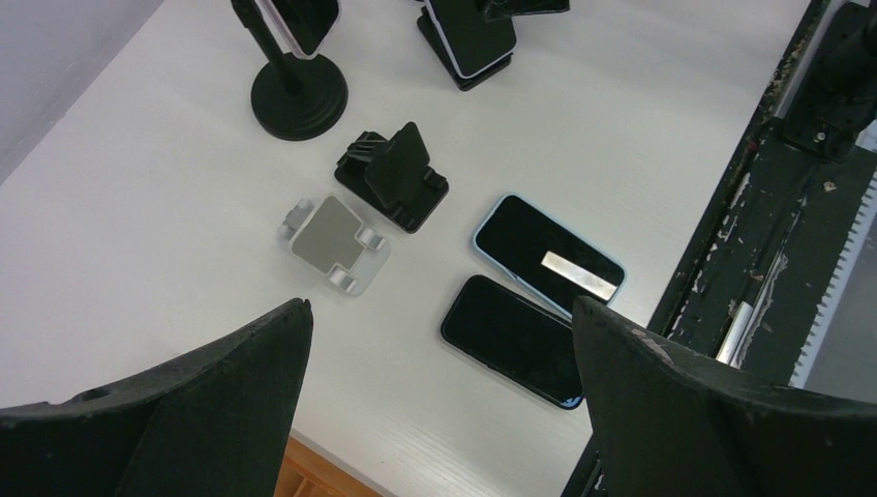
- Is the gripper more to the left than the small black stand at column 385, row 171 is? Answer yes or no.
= No.
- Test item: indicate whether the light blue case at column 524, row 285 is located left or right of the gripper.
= right
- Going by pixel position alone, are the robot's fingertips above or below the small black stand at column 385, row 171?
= Below.
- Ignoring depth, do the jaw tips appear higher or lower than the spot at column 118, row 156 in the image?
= Lower.
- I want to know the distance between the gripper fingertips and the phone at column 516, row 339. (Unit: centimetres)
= 30.2
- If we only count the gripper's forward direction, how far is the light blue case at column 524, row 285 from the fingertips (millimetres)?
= 177
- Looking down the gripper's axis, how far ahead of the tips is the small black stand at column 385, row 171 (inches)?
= 9.1
